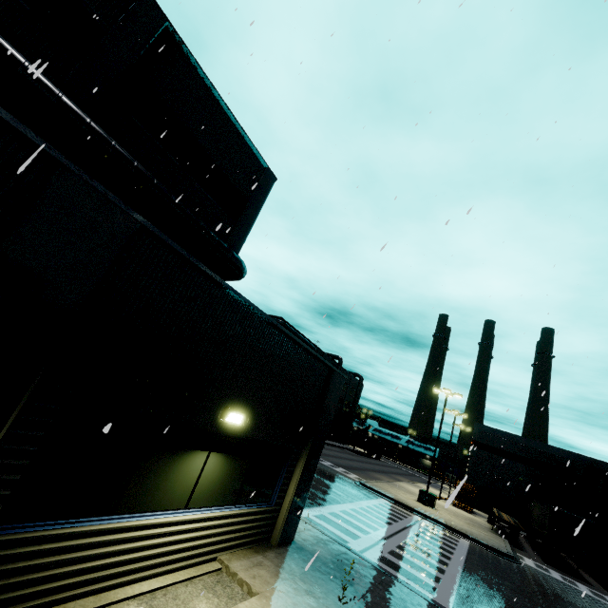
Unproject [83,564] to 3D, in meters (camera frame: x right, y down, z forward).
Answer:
(-3.13, 3.70, 4.31)

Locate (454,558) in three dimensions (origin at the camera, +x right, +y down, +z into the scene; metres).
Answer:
(7.25, 12.24, 14.64)

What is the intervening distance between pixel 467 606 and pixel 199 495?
1011 centimetres

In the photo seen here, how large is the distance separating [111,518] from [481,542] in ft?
79.3

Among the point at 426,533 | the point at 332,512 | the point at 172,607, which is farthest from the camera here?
the point at 426,533

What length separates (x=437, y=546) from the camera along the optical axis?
50.8 feet

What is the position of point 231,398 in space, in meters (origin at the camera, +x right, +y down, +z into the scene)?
(-1.50, 1.96, 6.29)

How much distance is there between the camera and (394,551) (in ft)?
40.1

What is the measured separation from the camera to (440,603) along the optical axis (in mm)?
9172

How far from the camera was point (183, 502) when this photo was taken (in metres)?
5.79

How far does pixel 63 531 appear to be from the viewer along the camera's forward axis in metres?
4.05

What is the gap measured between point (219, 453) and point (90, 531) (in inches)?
95.4

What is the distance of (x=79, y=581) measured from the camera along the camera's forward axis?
14.1 ft

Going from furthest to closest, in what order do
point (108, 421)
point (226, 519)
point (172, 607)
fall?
point (226, 519) → point (172, 607) → point (108, 421)

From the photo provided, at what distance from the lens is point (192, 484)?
5.90 meters

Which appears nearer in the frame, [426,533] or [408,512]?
[426,533]

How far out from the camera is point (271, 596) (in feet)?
19.5

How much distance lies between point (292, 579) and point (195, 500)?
3.07 meters

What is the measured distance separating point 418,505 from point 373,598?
67.4ft

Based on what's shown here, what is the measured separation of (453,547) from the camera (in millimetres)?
16578

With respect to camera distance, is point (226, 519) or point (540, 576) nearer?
point (226, 519)

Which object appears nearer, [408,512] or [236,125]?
[236,125]

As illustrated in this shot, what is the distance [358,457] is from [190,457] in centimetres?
5487
